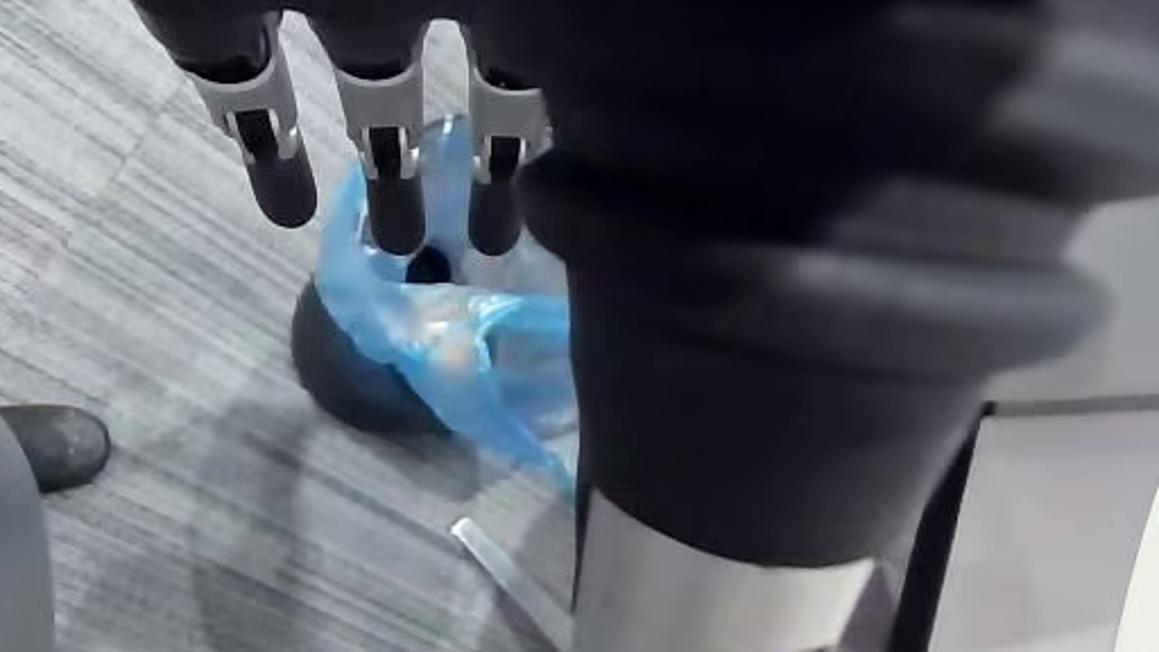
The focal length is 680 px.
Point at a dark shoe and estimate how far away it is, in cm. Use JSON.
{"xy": [64, 440], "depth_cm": 49.6}
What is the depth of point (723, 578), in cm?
7.7
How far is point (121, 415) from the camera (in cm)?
53.2
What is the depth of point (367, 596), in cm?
61.3
